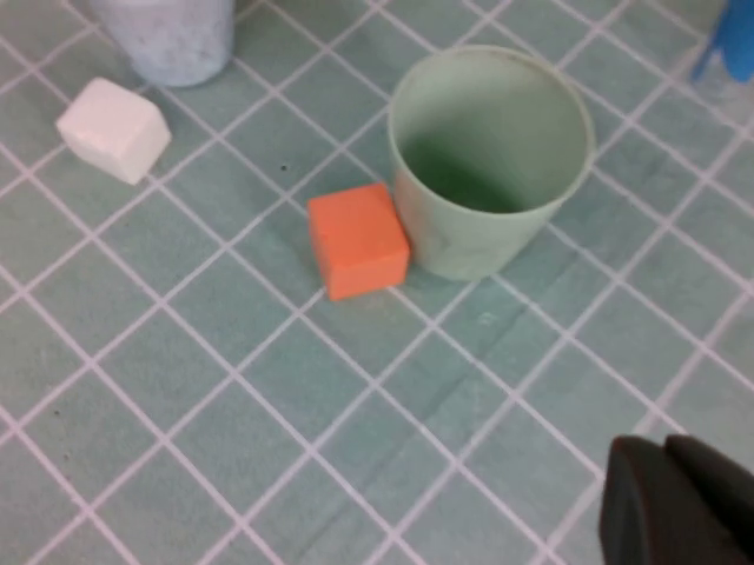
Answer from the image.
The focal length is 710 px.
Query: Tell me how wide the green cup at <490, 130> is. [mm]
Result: 78 mm.
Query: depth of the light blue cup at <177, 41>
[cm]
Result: 34.5 cm.
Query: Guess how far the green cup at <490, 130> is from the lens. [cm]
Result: 32.4 cm.
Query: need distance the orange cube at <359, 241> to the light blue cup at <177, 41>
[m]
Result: 0.137 m.
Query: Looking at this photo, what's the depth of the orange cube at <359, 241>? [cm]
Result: 31.0 cm.
